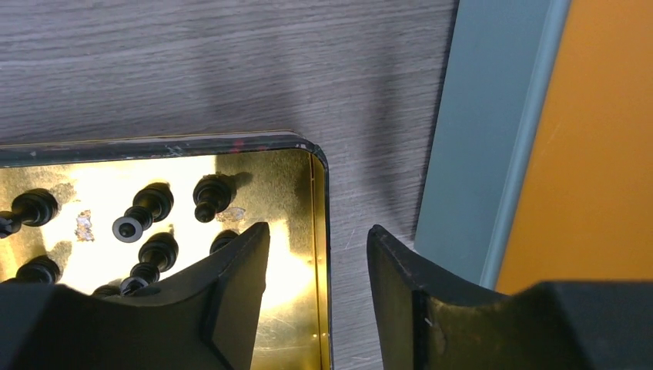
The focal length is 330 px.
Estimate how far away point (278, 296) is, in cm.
20.1
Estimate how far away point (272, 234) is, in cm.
19.0
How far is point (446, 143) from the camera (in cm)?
17.9
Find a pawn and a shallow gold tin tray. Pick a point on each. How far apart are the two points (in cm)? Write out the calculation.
Pawn: at (35, 206), depth ≈ 16.1 cm
Shallow gold tin tray: at (94, 173), depth ≈ 16.7 cm
Offset in the image plane ≈ 3.0 cm
Depth offset = 16.7 − 16.1 = 0.6 cm
Distance = √(offset in the image plane² + depth offset²) = √(3.0² + 0.6²) = 3.1 cm
